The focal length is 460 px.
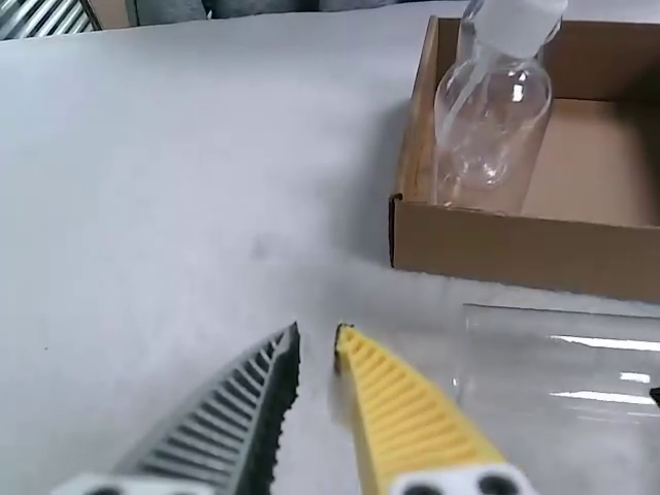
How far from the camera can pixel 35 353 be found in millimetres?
214

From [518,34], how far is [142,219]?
0.209m

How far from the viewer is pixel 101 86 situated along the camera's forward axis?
0.359 meters

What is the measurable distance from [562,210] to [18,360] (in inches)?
10.78

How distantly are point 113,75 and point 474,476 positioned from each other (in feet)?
1.279

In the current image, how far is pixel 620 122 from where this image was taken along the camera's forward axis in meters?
0.284

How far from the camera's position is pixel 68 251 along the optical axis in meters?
0.252

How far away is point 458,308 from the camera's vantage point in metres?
0.213

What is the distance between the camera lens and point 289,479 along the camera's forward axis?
172 millimetres

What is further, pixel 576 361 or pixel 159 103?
pixel 159 103

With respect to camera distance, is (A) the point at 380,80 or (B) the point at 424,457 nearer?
(B) the point at 424,457

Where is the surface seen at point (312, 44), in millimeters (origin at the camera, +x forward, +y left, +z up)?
(377, 14, 165)

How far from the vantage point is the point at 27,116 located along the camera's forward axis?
13.35 inches

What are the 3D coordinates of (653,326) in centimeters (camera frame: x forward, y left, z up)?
(20.0, -13.9, -3.3)

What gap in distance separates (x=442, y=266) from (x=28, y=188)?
9.96 inches

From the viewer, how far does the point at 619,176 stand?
0.838ft

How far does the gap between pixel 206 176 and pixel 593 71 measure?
244mm

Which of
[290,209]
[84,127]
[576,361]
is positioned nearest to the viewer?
[576,361]

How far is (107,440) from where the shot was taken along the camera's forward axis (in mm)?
186

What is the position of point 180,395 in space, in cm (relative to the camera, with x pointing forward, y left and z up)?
(19.6, 6.3, -6.1)

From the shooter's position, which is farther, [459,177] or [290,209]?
[290,209]

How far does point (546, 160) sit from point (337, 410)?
18.5 centimetres

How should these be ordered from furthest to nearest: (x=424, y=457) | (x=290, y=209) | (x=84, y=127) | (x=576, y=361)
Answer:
(x=84, y=127) → (x=290, y=209) → (x=576, y=361) → (x=424, y=457)
